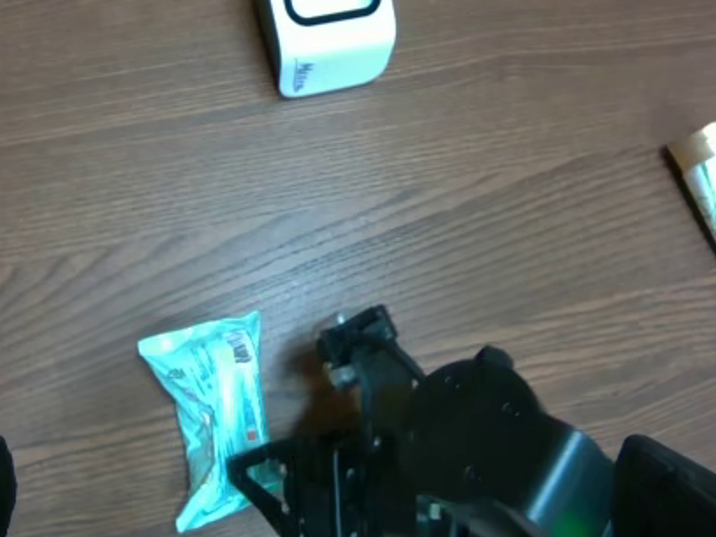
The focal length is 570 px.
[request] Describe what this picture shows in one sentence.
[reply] A black robotic gripper is over a brown wood-grain surface with a turquoise packet beside it, a white object with rounded corners at the top and part of a shiny cylindrical item at the right edge.
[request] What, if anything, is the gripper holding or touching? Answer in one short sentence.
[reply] One finger of the black gripper is at the edge of a light turquoise packet, which it appears to be touching or overlapping.
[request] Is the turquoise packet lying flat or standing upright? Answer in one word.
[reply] Flat
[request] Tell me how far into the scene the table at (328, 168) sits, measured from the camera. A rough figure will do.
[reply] about 449 mm
